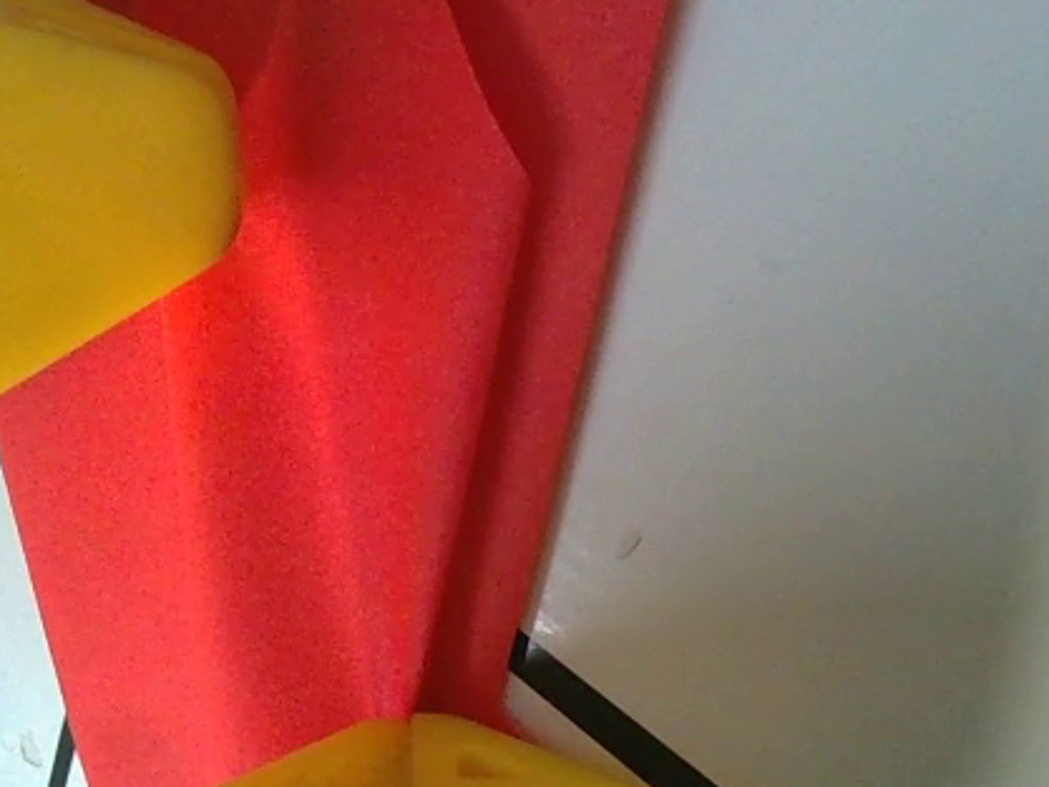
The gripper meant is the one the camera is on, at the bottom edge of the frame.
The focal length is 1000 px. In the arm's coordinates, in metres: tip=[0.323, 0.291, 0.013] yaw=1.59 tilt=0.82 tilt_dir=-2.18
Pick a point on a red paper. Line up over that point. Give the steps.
Red paper: pixel (280, 491)
Where the gripper would land: (433, 764)
Error right in the picture ≈ -0.018 m
Error up in the picture ≈ 0.025 m
Picture right, in the arm's axes = (cos(yaw), sin(yaw)) = (cos(1.59), sin(1.59)) = (-0.019, 1.000)
Picture up, in the arm's axes = (-sin(yaw), cos(yaw)) = (-1.000, -0.019)
Move = error right × picture right + error up × picture up = -0.018 × (-0.019, 1.000) + 0.025 × (-1.000, -0.019) = (-0.025, -0.018) m
Goal = tip + move = (0.323, 0.291) + (-0.025, -0.018) = (0.298, 0.273) m
Length of the move = √((-0.025)² + (-0.018)²) = 0.031 m
Lined up before moving (within 0.02 m)? 0.031 ≥ 0.02, so no
